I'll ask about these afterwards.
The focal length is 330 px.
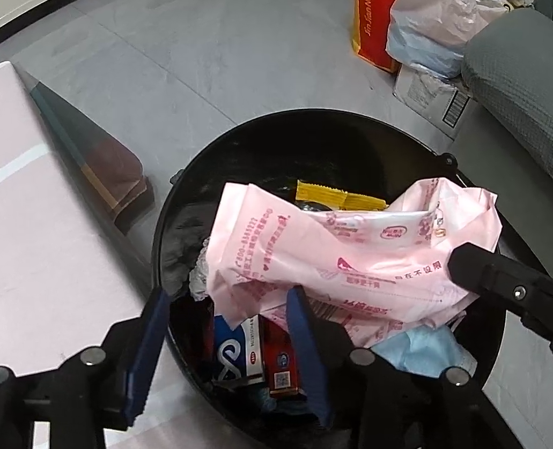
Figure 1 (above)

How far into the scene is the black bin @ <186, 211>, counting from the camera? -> 7.3 inches
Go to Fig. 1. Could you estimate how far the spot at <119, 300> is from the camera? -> 6.3 inches
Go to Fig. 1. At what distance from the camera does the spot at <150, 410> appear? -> 5.4 inches
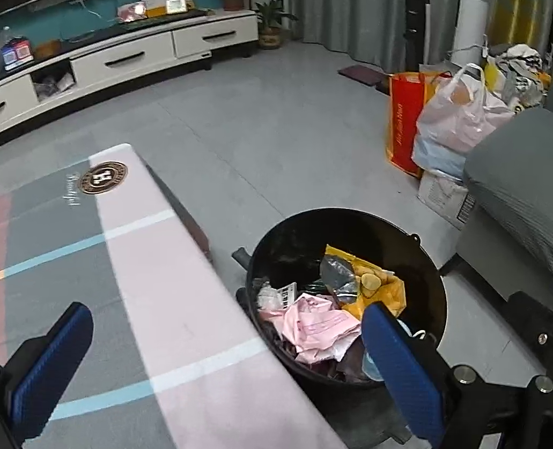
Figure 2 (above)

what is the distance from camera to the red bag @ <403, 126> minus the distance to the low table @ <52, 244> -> 28.1 inches
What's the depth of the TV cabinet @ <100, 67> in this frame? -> 56.6 inches
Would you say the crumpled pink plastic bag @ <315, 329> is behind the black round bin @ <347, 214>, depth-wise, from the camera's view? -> no
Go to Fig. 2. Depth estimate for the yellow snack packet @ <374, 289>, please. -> 13.9 inches
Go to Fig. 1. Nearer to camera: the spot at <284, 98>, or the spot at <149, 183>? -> the spot at <149, 183>
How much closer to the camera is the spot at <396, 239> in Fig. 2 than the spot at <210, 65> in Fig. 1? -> 19.5 inches
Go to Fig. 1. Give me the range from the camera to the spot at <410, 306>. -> 5.1 inches
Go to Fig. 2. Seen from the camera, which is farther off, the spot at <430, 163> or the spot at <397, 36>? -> the spot at <397, 36>
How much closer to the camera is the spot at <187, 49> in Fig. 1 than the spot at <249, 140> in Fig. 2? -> 14.3 inches
